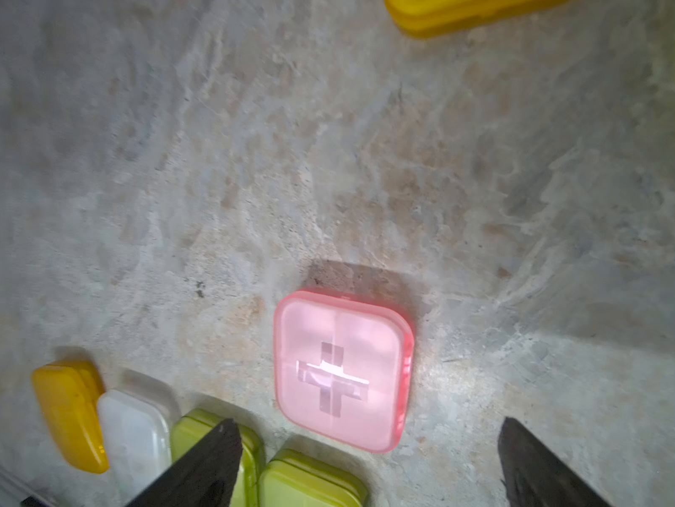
[INFO] gripper tip distance to the pink pillbox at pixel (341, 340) (mm): 47
